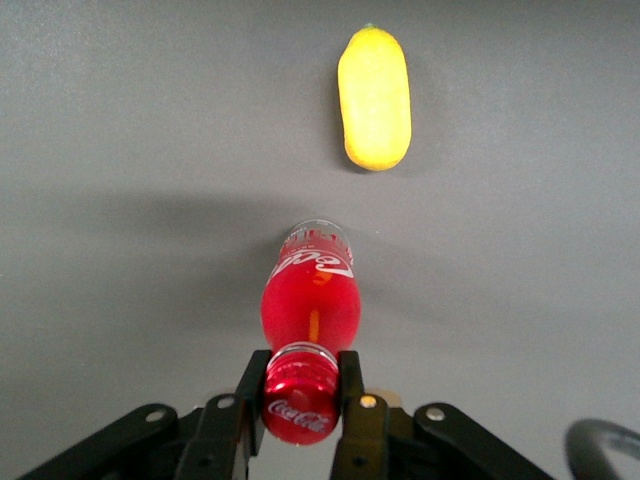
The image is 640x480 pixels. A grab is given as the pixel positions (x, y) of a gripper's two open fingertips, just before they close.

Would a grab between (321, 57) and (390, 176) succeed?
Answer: Yes

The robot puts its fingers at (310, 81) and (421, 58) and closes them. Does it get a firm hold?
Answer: Yes

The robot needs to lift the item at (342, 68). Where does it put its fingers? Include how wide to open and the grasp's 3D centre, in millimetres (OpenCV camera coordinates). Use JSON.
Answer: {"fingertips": [[321, 108], [417, 98]], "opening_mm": 62, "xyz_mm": [29, -88, 247]}

